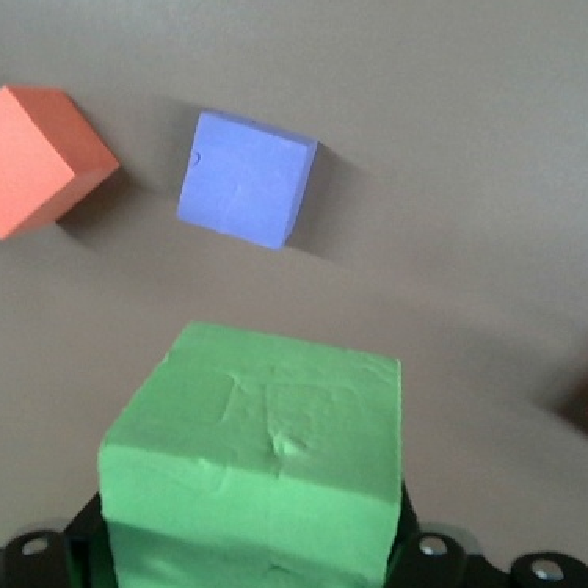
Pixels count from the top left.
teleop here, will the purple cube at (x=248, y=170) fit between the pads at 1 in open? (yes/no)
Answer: no
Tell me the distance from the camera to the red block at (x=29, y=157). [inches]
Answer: 13.0 in
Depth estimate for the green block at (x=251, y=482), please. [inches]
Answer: 4.5 in
